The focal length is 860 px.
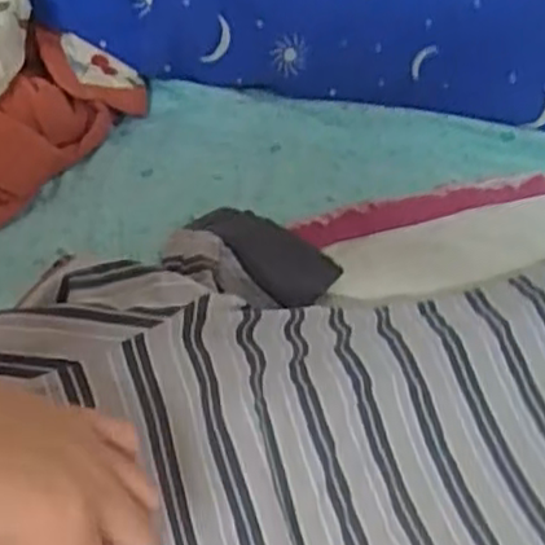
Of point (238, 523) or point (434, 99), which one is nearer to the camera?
point (238, 523)

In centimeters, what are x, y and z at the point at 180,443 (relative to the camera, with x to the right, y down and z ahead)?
(-4.8, 8.9, 45.2)

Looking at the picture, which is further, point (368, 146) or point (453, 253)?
point (368, 146)

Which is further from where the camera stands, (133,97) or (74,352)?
(133,97)

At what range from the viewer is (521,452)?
0.521 metres

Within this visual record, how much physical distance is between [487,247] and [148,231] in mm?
262

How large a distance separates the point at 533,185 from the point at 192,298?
0.358 m

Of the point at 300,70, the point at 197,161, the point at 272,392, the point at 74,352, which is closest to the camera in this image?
the point at 74,352

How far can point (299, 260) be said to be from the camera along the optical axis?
2.112 feet

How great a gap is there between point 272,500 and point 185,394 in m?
0.075

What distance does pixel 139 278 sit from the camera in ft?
1.592

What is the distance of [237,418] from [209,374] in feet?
0.094

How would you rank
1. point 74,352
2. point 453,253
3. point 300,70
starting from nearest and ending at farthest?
1. point 74,352
2. point 453,253
3. point 300,70

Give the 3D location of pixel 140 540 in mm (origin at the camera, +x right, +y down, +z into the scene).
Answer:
(-52, 104, 338)

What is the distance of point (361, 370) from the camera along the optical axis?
53.1 centimetres

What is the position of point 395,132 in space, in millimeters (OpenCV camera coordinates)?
(113, -129, 787)

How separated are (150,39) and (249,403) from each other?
43.7 cm

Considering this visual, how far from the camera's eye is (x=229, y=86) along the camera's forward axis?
0.806 meters

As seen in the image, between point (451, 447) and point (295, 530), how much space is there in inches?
4.36

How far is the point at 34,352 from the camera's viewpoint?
1.454 ft

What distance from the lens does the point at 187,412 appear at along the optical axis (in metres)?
0.456

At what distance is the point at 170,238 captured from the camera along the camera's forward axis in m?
0.653

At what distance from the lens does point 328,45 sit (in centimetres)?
77.7
